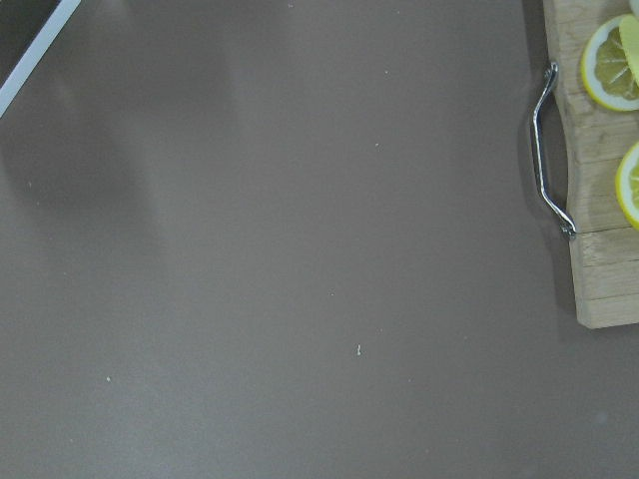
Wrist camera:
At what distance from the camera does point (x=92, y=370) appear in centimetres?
34.7 centimeters
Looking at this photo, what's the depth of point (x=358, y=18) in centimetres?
31.1 centimeters
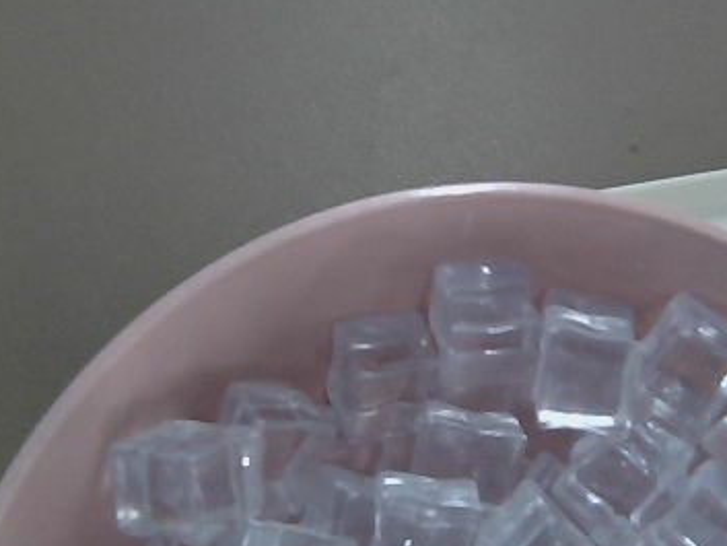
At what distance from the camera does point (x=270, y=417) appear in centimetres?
21.5 centimeters
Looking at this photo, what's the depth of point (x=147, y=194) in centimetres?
32.3 centimeters
